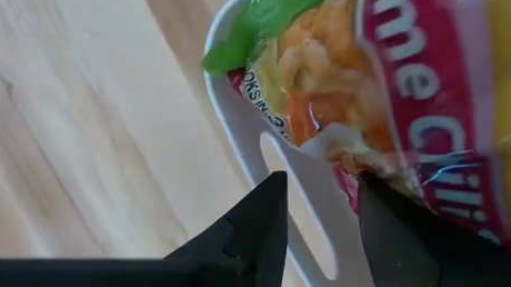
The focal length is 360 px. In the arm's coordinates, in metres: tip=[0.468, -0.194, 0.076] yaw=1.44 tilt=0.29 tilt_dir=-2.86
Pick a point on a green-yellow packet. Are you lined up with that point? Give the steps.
Green-yellow packet: at (464, 81)
Spot straight below the gripper: (330, 149)
Offset right in the image ≈ 0.023 m
Offset up in the image ≈ 0.031 m
Image right, in the arm's axes = (cos(yaw), sin(yaw)) = (cos(1.44), sin(1.44)) = (0.130, 0.991)
Image up, in the arm's axes = (-sin(yaw), cos(yaw)) = (-0.991, 0.130)
Move = offset right × image right + offset up × image up = 0.023 × (0.130, 0.991) + 0.031 × (-0.991, 0.130) = (-0.028, 0.027) m
Target = tip + move = (0.468, -0.194) + (-0.028, 0.027) = (0.440, -0.167) m
Distance to move = √((-0.028)² + 0.027²) = 0.039 m
Lined up (within 0.02 m)? 0.039 ≥ 0.02, so no
